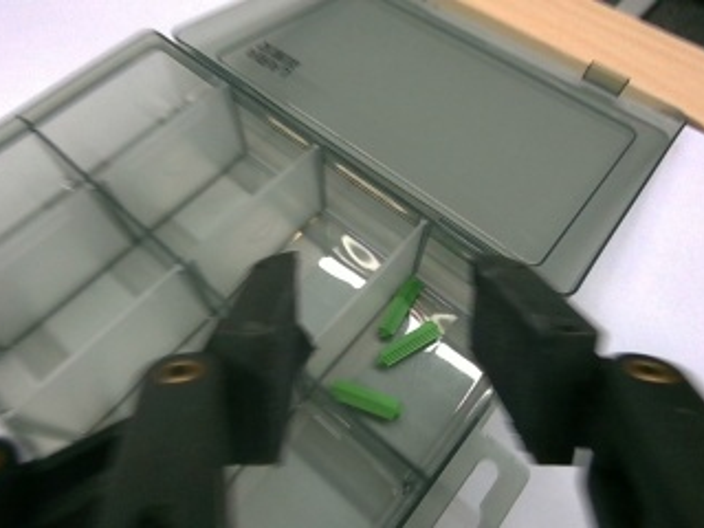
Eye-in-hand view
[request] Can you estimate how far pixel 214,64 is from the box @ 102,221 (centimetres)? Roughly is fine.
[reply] around 8 cm
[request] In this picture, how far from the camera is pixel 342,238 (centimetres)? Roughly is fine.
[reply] around 20 cm
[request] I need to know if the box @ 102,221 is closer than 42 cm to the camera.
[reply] yes
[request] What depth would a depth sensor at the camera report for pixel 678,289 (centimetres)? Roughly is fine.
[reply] around 19 cm
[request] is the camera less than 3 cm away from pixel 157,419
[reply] no
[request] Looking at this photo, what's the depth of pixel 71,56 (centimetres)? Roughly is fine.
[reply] around 25 cm
